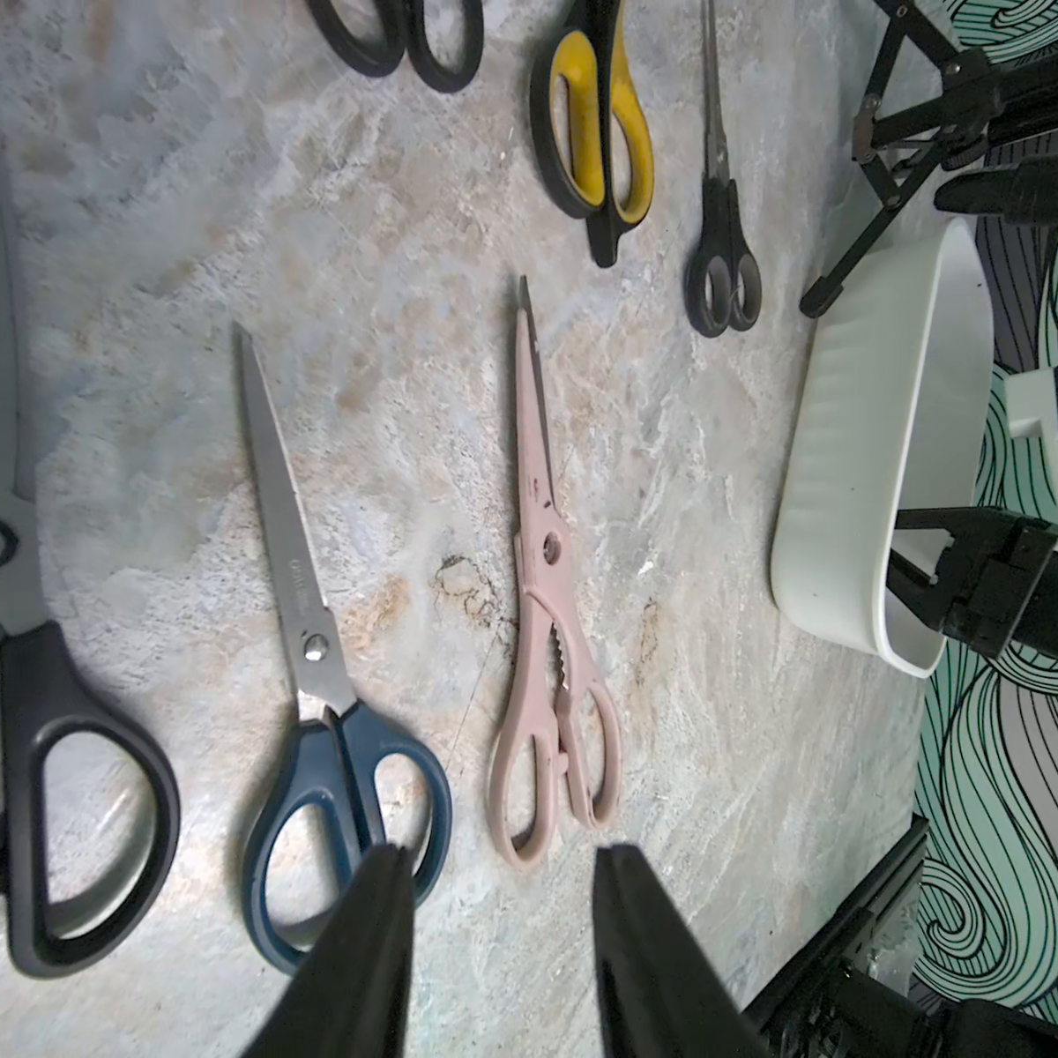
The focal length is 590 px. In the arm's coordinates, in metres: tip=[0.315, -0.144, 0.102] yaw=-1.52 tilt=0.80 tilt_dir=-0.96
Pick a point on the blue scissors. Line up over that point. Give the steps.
Blue scissors: pixel (341, 740)
Where the gripper would land: (279, 710)
Error right in the picture ≈ 0.015 m
Error up in the picture ≈ -0.011 m
Picture right, in the arm's axes = (cos(yaw), sin(yaw)) = (cos(-1.52), sin(-1.52)) = (0.051, -0.999)
Picture up, in the arm's axes = (-sin(yaw), cos(yaw)) = (0.999, 0.051)
Move = error right × picture right + error up × picture up = 0.015 × (0.051, -0.999) + (-0.011) × (0.999, 0.051) = (-0.010, -0.016) m
New position = tip + move = (0.315, -0.144) + (-0.010, -0.016) = (0.305, -0.160) m
Distance to move = √((-0.010)² + (-0.016)²) = 0.019 m
Lined up before moving (within 0.02 m)? 0.019 < 0.02, so yes
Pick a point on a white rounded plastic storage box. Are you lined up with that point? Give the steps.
White rounded plastic storage box: pixel (899, 358)
Where the gripper would land: (279, 710)
Error right in the picture ≈ 0.311 m
Error up in the picture ≈ 0.121 m
Picture right, in the arm's axes = (cos(yaw), sin(yaw)) = (cos(-1.52), sin(-1.52)) = (0.051, -0.999)
Picture up, in the arm's axes = (-sin(yaw), cos(yaw)) = (0.999, 0.051)
Move = error right × picture right + error up × picture up = 0.311 × (0.051, -0.999) + 0.121 × (0.999, 0.051) = (0.137, -0.305) m
New position = tip + move = (0.315, -0.144) + (0.137, -0.305) = (0.452, -0.449) m
Distance to move = √(0.137² + (-0.305)²) = 0.334 m
Lined up (within 0.02 m)? 0.334 ≥ 0.02, so no
